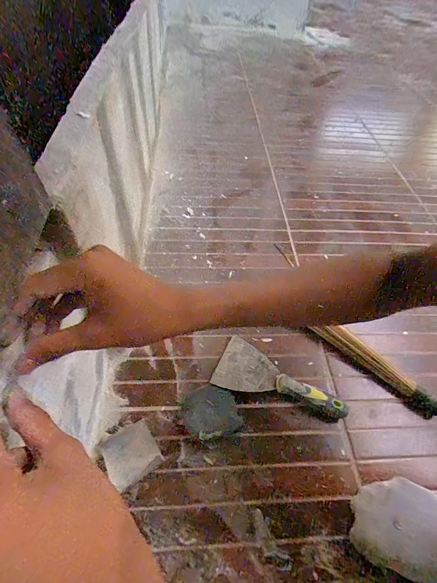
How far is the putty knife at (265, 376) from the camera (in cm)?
45.0
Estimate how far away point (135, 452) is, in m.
0.381
